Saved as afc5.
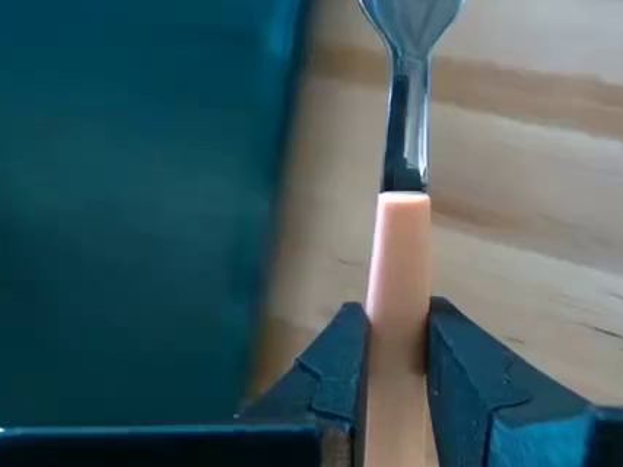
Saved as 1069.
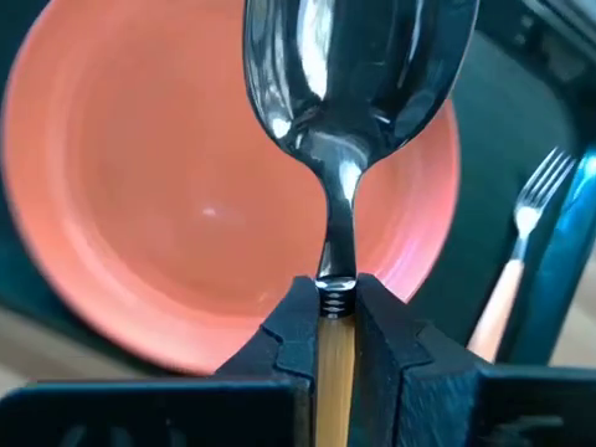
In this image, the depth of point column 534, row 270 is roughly 30.8 cm.
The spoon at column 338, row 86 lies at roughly 10.1 cm from the camera.
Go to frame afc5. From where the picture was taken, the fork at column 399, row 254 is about 9.3 cm away.
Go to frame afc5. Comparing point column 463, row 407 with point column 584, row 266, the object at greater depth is point column 584, row 266.
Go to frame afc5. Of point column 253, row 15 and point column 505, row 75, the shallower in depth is point column 505, row 75.
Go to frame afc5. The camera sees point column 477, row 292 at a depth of 17.1 cm.
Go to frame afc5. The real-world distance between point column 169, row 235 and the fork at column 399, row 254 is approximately 13.8 cm.
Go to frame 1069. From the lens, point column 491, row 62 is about 31.2 cm away.
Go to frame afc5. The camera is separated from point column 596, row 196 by 15.7 cm.
